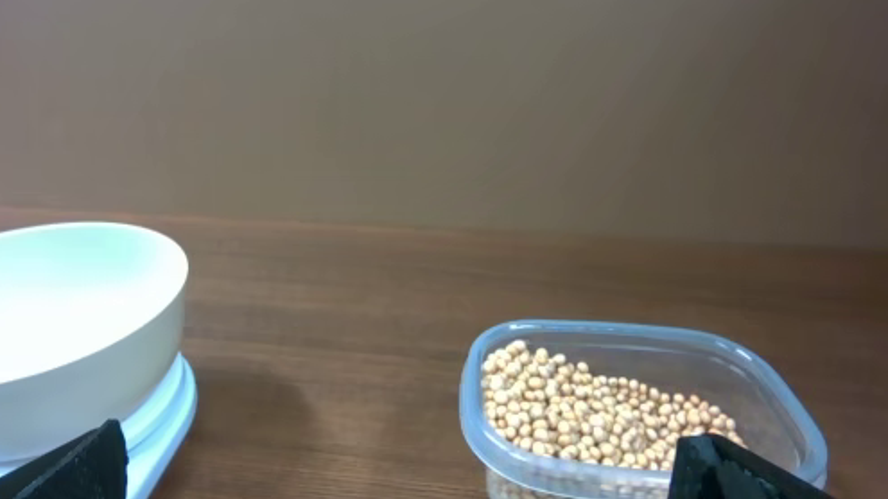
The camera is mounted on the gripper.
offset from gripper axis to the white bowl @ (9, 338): 24.7 centimeters to the left, 12.7 centimeters down.
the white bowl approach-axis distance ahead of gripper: 22.6 centimeters.
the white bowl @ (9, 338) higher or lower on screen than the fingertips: Higher.
